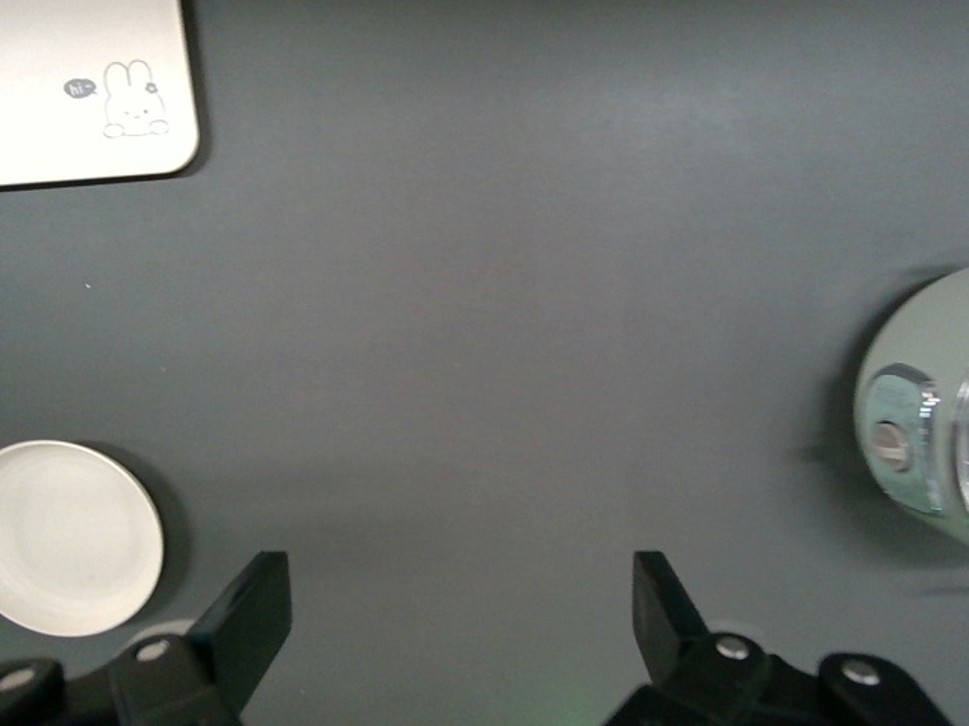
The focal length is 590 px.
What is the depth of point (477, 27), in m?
0.501
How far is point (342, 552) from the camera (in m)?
0.582
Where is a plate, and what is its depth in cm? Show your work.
Pixel: (82, 551)
Edge pixels: (81, 446), (81, 634)
Size in pixels = 634 - 446 = 188 px
Real size: about 19.2 cm
Depth = focal length * real size / size in pixels = 590 * 19.2 / 188 = 60.3 cm
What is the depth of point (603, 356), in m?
0.544
